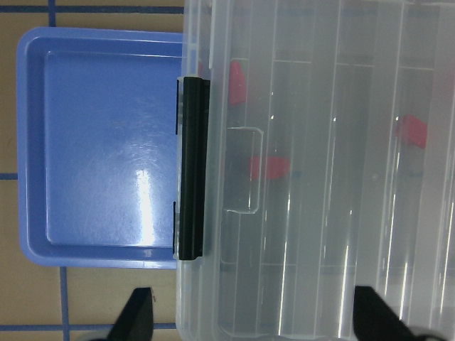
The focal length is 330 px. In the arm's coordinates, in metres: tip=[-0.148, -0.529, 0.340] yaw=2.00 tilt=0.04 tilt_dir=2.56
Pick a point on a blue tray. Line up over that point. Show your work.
Blue tray: at (97, 140)
Spot straight below the gripper: (230, 190)
Error right in the image ≈ -0.196 m
Error up in the image ≈ 0.077 m
Image right, in the arm's axes = (cos(yaw), sin(yaw)) = (cos(2.00), sin(2.00)) = (-0.416, 0.909)
Image up, in the arm's axes = (-sin(yaw), cos(yaw)) = (-0.909, -0.416)
Move = error right × image right + error up × image up = -0.196 × (-0.416, 0.909) + 0.077 × (-0.909, -0.416) = (0.012, -0.210) m
New position = tip + move = (-0.148, -0.529) + (0.012, -0.210) = (-0.136, -0.739) m
Length of the move = √(0.012² + (-0.210)²) = 0.210 m
Lined up already (within 0.02 m)? 0.210 ≥ 0.02, so no
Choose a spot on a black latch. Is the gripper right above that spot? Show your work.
Black latch: at (196, 88)
Spot straight below the gripper: (230, 190)
Error right in the image ≈ -0.038 m
Error up in the image ≈ 0.124 m
Image right, in the arm's axes = (cos(yaw), sin(yaw)) = (cos(2.00), sin(2.00)) = (-0.416, 0.909)
Image up, in the arm's axes = (-sin(yaw), cos(yaw)) = (-0.909, -0.416)
Move = error right × image right + error up × image up = -0.038 × (-0.416, 0.909) + 0.124 × (-0.909, -0.416) = (-0.097, -0.086) m
New position = tip + move = (-0.148, -0.529) + (-0.097, -0.086) = (-0.245, -0.615) m
Length of the move = √((-0.097)² + (-0.086)²) = 0.130 m
Lined up (within 0.02 m)? 0.130 ≥ 0.02, so no
